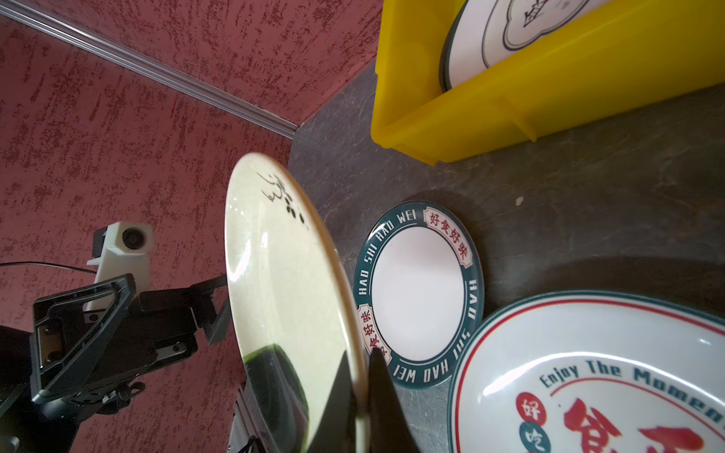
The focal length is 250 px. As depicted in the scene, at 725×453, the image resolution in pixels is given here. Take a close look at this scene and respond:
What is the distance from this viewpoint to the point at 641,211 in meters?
0.157

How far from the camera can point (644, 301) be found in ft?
0.427

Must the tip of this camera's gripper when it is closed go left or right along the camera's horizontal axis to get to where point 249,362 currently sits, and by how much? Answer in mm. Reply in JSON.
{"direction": "left", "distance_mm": 75}

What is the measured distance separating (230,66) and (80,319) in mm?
597

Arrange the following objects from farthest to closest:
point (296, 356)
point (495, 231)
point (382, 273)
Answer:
point (382, 273) > point (495, 231) > point (296, 356)

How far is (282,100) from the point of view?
2.352 ft

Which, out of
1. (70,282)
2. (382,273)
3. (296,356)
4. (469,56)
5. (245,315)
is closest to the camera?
(296,356)

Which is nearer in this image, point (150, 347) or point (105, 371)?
point (105, 371)

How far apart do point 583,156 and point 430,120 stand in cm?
11.5

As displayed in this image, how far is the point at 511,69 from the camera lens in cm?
14.0

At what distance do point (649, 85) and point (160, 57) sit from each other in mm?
854

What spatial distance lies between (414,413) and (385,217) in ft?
0.657

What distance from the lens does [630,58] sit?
12.8 centimetres

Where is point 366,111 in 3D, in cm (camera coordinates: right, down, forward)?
(1.5, -18.7, 46.1)

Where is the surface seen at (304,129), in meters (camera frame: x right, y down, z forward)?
(-0.151, -0.246, 0.725)

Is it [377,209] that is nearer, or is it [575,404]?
[575,404]

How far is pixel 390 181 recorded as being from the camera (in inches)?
14.23

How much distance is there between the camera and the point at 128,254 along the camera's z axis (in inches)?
10.10

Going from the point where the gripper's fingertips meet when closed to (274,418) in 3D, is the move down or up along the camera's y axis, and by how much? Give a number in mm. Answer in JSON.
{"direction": "down", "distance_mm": 61}

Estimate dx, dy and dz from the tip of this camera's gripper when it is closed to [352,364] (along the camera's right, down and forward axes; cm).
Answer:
(-0.2, -1.3, -2.3)

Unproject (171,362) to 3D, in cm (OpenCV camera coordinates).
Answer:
(-18.5, 13.0, 25.1)

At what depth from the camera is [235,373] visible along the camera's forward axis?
0.728 meters

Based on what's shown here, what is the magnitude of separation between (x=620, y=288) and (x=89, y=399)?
0.428m

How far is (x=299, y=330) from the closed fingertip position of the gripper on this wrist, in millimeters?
57

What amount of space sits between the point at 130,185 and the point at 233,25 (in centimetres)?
43.0

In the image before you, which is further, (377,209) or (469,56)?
(377,209)

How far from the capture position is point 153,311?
0.820 ft
